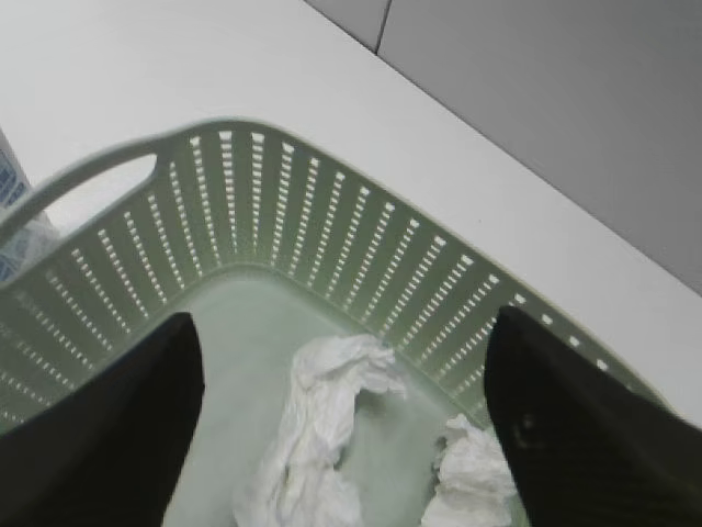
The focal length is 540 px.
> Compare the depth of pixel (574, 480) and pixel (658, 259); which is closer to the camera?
pixel (574, 480)
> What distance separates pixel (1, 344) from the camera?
around 170 mm
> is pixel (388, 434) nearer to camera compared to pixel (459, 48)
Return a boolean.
true
